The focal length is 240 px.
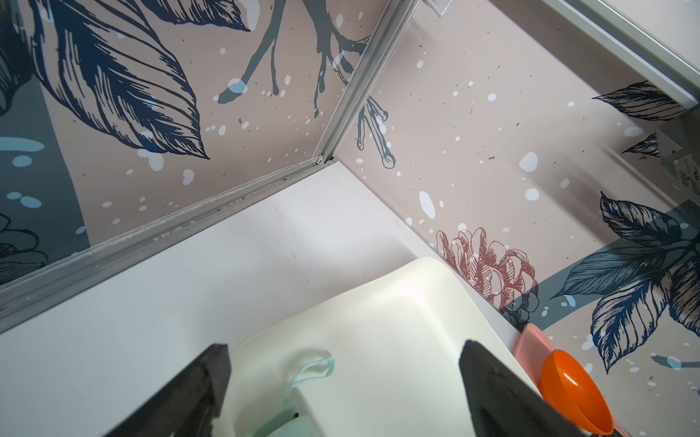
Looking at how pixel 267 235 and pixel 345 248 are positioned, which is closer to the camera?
pixel 267 235

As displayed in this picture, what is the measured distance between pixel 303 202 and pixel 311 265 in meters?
0.122

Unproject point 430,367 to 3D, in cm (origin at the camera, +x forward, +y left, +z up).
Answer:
(36.1, -12.4, -21.2)

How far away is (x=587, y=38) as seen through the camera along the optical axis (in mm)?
373

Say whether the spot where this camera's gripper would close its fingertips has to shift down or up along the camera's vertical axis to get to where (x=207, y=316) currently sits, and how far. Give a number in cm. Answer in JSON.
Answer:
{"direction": "down", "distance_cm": 5.2}

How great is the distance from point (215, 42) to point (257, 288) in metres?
0.257

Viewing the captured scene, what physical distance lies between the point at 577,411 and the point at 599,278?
0.242 meters

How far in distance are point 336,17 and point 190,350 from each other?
0.436 meters

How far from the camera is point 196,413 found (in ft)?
0.252

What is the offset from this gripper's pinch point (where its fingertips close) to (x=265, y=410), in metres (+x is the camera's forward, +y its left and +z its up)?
(0.140, 0.077, -0.127)

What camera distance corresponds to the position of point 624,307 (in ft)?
1.573

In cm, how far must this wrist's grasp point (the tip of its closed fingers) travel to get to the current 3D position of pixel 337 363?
23.3

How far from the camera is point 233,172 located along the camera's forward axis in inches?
16.38

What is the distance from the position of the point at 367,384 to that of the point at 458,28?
55.2 centimetres

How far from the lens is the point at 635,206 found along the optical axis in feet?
1.376

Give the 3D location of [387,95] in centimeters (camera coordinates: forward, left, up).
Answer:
(53.6, -9.1, 24.2)

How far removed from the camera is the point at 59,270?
260mm

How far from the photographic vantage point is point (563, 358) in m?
0.448

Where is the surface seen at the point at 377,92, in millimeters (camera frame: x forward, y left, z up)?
(542, -71, 250)

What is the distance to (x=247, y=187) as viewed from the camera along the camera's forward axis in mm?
461

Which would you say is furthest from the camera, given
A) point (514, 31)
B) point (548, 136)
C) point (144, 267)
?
point (548, 136)

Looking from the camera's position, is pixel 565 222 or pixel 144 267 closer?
pixel 144 267

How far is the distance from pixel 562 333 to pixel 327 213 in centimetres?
57.9

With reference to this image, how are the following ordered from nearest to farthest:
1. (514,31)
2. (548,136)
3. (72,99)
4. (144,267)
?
(72,99), (144,267), (514,31), (548,136)

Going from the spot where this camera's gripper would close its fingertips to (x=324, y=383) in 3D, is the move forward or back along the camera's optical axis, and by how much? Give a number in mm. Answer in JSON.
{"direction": "forward", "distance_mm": 180}

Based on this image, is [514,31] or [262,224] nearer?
[262,224]

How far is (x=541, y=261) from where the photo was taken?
0.516 metres
